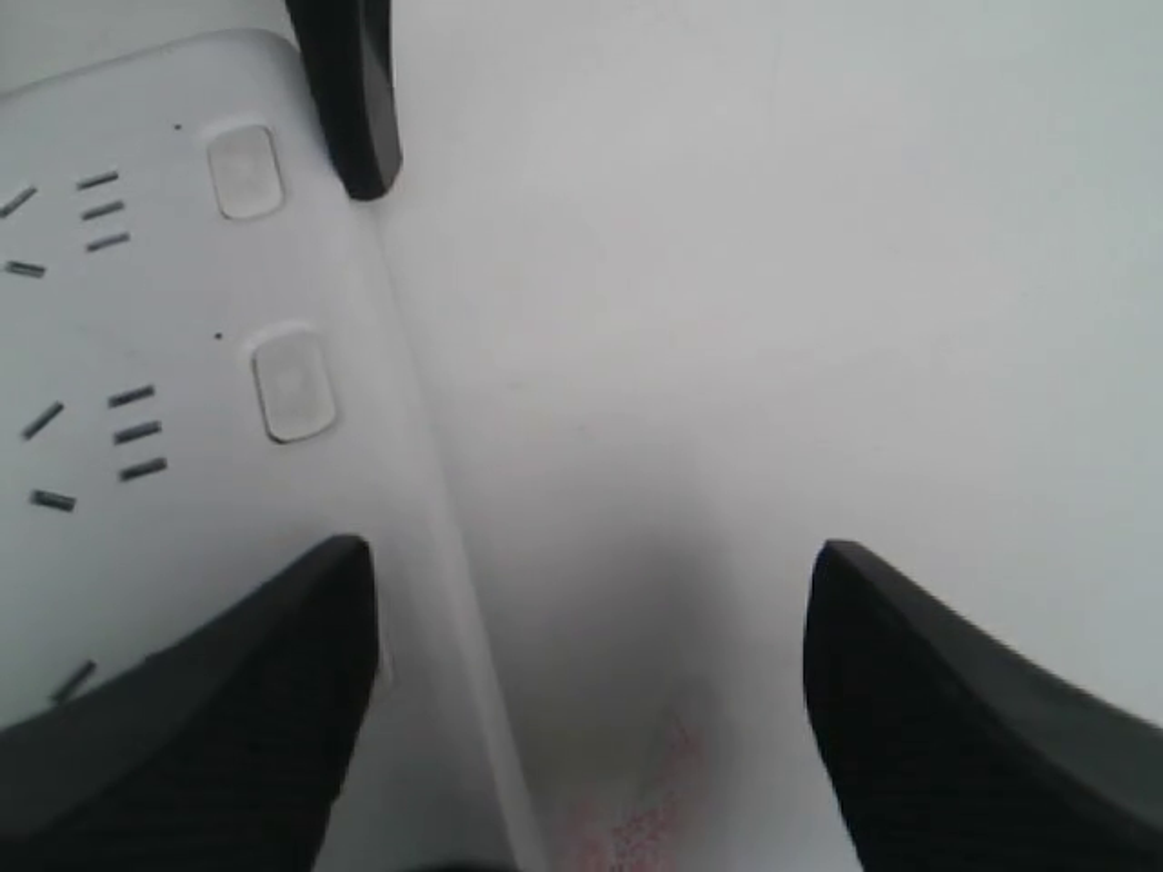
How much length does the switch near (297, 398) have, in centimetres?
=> 1.8cm
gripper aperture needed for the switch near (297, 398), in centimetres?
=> 1.1cm
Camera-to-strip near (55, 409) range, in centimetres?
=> 14.6cm
